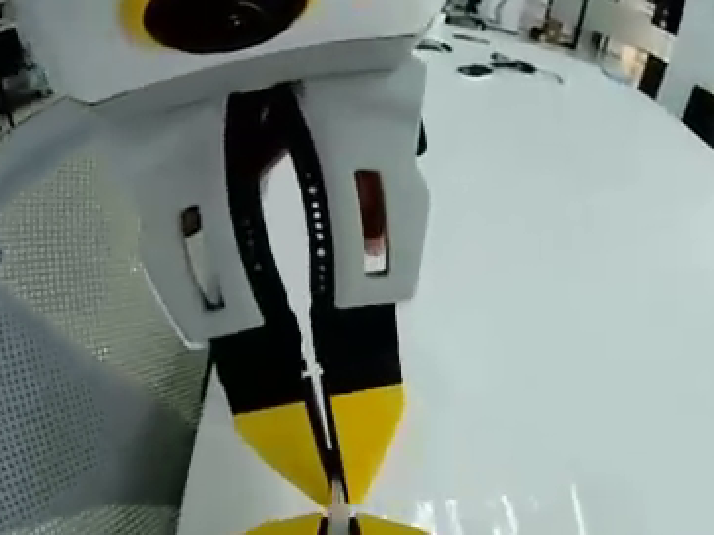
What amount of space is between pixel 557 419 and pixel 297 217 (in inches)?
9.63

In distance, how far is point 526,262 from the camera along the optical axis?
33.0 centimetres

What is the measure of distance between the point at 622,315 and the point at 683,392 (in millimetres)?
86

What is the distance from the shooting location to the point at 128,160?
8.9cm

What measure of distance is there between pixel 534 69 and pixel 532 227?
30.90 inches

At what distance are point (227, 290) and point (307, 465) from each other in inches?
2.18

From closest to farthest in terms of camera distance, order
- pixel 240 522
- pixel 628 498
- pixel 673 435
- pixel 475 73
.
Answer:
pixel 240 522
pixel 628 498
pixel 673 435
pixel 475 73

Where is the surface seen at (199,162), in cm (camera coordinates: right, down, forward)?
(-3.8, -2.6, 9.4)

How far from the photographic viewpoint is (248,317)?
0.104 metres

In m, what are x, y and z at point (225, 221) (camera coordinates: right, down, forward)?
(-0.032, -0.012, 0.099)

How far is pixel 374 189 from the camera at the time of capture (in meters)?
0.105

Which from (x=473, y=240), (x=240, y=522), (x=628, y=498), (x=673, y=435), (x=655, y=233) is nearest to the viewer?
(x=240, y=522)

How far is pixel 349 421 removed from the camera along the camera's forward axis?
0.110 meters

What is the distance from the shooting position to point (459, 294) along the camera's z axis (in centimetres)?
29.1

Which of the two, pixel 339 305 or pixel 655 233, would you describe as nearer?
pixel 339 305

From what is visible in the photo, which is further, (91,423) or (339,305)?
(91,423)

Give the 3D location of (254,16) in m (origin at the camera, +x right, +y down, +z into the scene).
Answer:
(-0.014, -0.038, 0.052)

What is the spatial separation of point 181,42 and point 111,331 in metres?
0.195

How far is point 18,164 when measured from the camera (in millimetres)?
159

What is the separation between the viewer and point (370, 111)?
0.320ft

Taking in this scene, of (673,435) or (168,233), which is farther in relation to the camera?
(673,435)

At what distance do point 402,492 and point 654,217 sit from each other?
49.6cm

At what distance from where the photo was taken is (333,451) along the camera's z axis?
113mm
